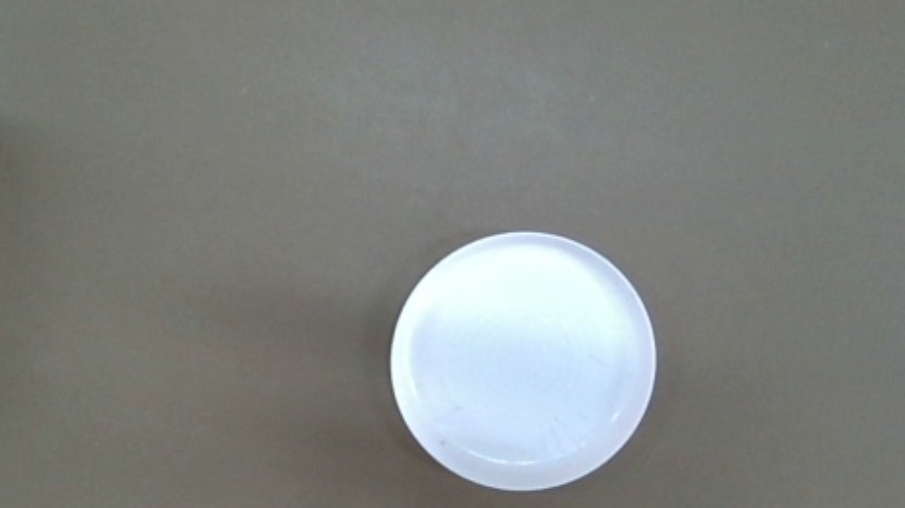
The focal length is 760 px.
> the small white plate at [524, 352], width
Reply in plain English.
About 186 millimetres, judging by the image.
